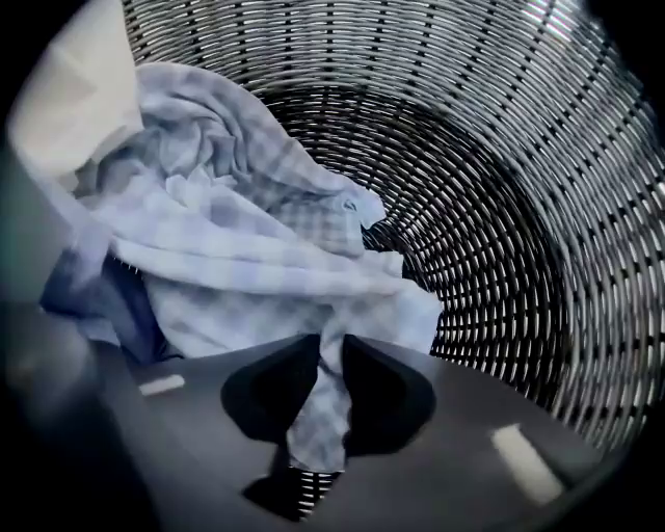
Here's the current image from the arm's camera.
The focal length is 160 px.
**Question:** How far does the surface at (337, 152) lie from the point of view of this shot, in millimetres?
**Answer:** 155 millimetres

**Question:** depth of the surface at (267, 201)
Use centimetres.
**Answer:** 16.4 centimetres

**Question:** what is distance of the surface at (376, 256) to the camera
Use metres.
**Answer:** 0.158 metres

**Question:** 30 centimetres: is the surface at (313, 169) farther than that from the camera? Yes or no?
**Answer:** no

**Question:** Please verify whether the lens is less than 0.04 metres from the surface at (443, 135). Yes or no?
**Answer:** no

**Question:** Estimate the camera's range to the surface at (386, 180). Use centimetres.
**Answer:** 16.1 centimetres

